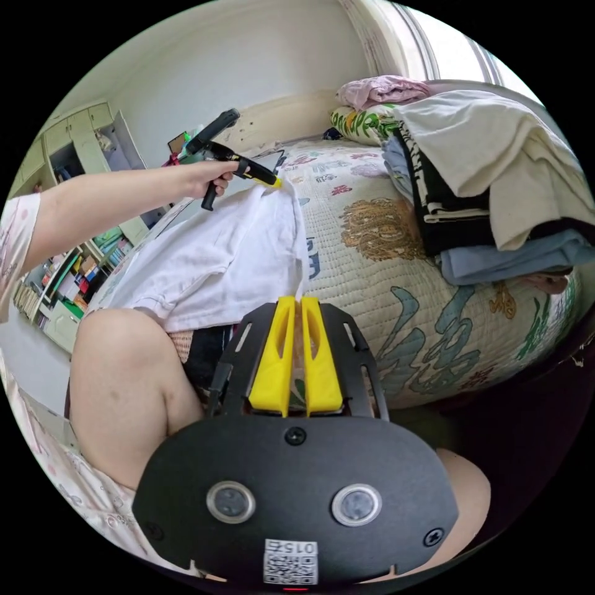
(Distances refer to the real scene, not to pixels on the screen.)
Can you estimate how far pixel (299, 196) is from pixel (227, 232)? Reply in plain English. Answer: Around 12.5 inches.
How far does the camera sit from pixel (168, 310)? Reply in plain English. Answer: About 14.3 inches.
how about pixel (429, 195), is it farther than 16 inches from the camera
True or false? Answer: False
Less than 60 inches between the lens and pixel (258, 148)? True or false? Answer: False
